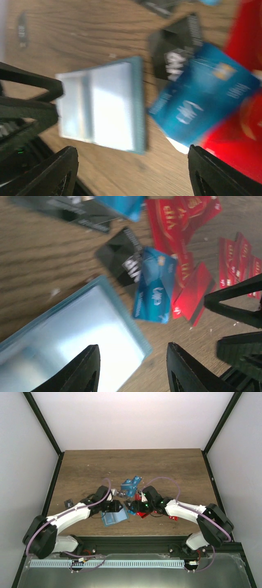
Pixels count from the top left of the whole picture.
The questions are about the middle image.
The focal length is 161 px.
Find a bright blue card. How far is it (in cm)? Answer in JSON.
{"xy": [154, 283], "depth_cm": 19.4}
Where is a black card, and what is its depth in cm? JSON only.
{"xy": [120, 255], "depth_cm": 17.1}
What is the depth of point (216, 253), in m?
0.260
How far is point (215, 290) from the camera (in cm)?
25.8
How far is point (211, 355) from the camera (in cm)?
25.3
